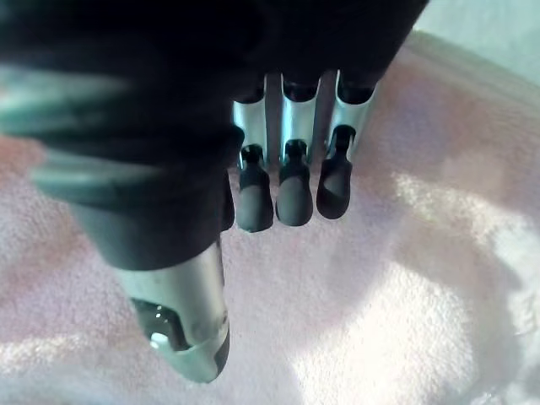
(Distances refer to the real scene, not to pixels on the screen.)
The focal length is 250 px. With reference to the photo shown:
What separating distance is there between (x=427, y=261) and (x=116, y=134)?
0.135 m

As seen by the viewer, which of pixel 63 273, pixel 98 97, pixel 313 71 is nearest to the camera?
pixel 98 97

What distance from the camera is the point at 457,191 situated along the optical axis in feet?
0.355

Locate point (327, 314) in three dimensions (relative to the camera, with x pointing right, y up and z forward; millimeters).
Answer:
(35, -54, 136)

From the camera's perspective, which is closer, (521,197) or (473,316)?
(521,197)

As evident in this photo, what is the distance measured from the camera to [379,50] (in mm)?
70

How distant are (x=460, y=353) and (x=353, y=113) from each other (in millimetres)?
145

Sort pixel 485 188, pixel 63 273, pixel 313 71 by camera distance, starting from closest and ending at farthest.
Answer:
pixel 313 71
pixel 485 188
pixel 63 273

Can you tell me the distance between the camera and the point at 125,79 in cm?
4.0

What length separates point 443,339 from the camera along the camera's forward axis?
0.138 metres

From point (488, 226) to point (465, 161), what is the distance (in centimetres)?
3.4

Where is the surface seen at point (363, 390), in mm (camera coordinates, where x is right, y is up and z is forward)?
(61, -108, 155)

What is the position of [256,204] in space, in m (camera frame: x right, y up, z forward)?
(-0.002, 0.003, 0.110)

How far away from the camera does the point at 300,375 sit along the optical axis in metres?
0.153

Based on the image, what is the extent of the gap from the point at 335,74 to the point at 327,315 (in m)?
0.114

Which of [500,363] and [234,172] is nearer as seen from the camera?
[234,172]

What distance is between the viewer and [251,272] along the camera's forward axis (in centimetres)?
12.8

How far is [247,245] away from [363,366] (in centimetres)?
10.1

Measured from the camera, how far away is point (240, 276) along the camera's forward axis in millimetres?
129

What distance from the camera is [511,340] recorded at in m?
0.136

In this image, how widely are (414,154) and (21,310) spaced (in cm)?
20.7

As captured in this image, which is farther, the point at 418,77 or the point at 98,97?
the point at 418,77

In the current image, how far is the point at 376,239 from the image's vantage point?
0.119 metres
